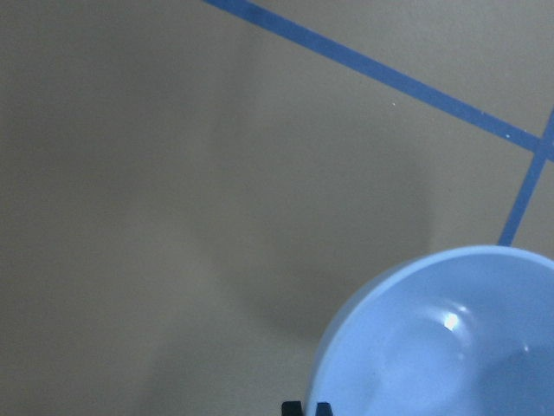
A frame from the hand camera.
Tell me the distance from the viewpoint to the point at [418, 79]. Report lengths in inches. It's 9.5 inches away.
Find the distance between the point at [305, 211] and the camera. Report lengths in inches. Close to 9.5 inches.
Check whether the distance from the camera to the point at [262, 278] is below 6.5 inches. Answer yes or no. no
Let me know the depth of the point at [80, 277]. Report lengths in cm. Maybe 22.7 centimeters.
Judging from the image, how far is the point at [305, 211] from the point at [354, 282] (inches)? About 2.2 inches apart.
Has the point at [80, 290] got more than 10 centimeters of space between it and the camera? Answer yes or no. yes
